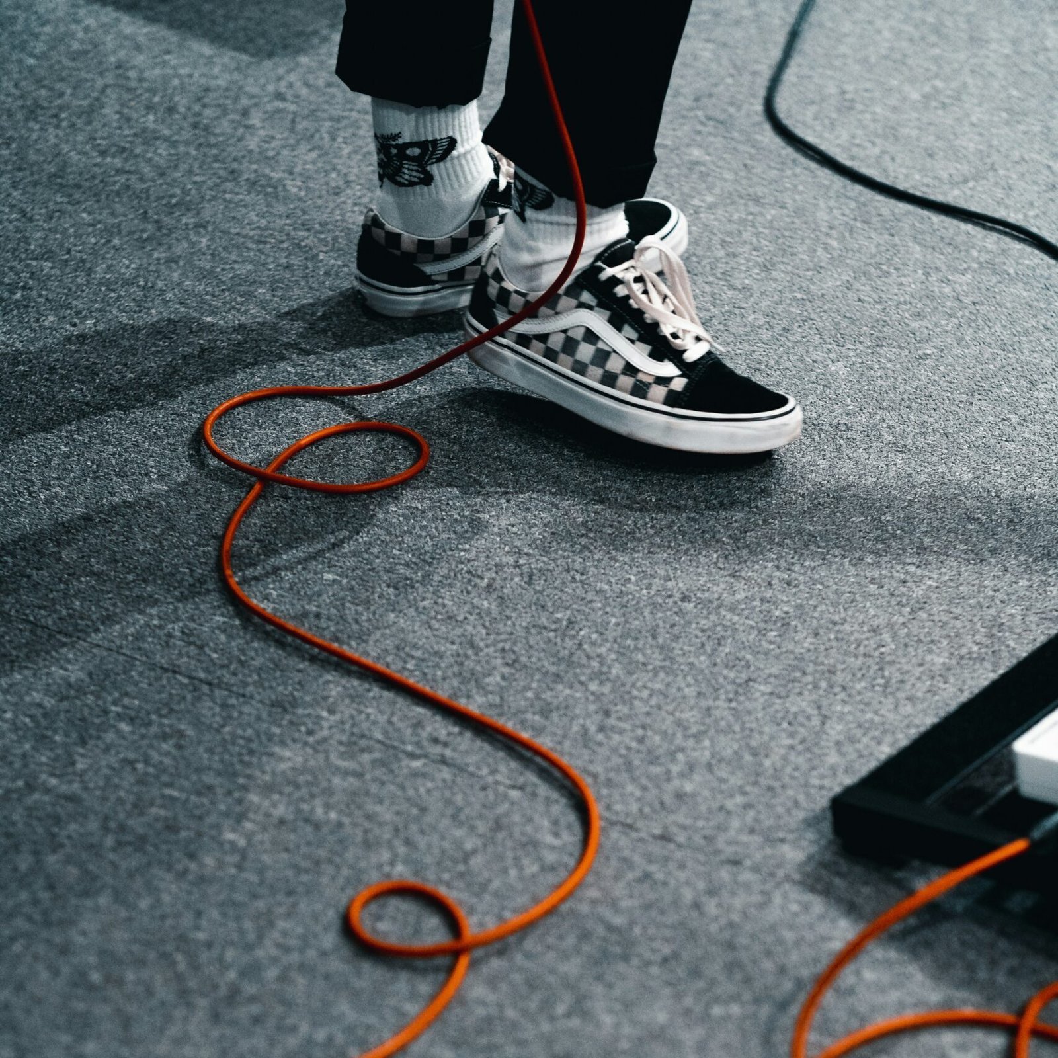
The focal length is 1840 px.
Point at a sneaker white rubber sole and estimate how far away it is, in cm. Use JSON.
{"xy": [635, 408], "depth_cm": 135.1}
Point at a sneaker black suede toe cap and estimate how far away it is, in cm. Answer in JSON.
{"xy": [727, 391], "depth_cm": 134.2}
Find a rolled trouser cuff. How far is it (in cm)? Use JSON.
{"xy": [410, 68], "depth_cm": 139.7}
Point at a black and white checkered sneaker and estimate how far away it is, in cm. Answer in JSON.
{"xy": [631, 354], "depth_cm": 135.7}
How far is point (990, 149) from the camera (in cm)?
181.2
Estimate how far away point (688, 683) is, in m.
1.181
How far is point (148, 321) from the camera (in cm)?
151.2
